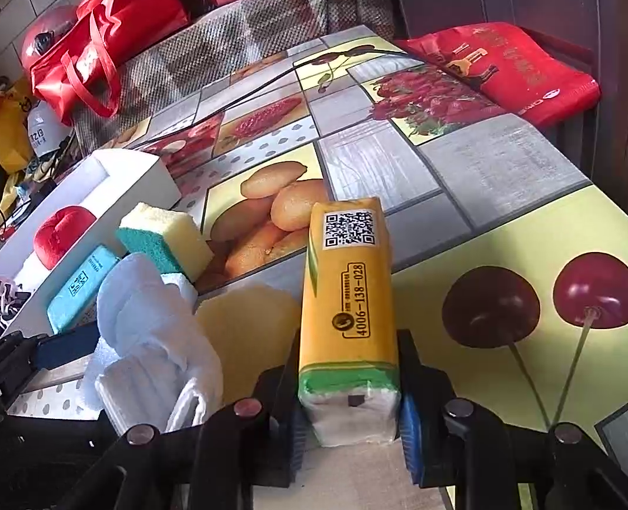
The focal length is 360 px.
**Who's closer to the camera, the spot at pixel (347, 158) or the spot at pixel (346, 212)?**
The spot at pixel (346, 212).

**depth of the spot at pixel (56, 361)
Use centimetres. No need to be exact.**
17cm.

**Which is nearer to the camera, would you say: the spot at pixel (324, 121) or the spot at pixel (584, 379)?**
The spot at pixel (584, 379).

